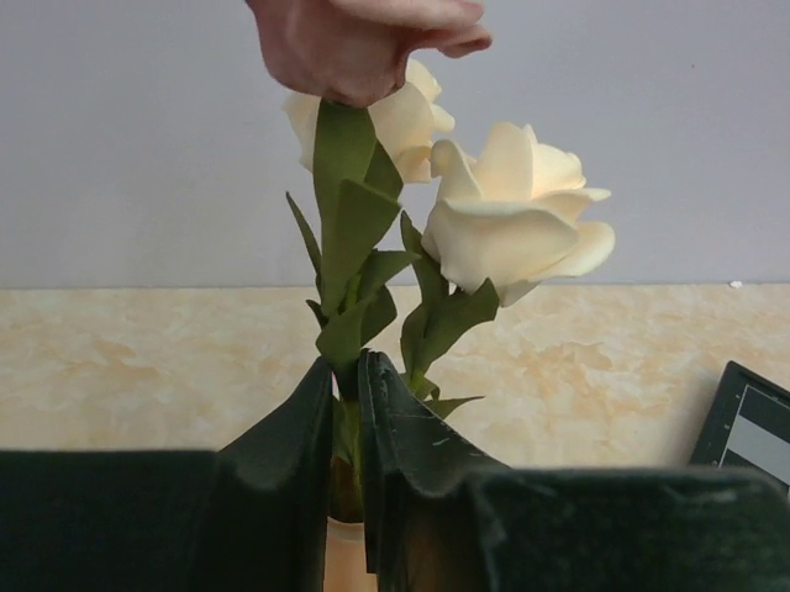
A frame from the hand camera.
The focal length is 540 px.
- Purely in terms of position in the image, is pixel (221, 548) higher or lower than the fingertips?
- lower
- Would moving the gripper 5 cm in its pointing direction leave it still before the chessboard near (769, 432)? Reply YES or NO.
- YES
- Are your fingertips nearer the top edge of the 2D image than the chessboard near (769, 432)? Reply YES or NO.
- YES
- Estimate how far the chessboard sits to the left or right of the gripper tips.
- right by 26.8 cm
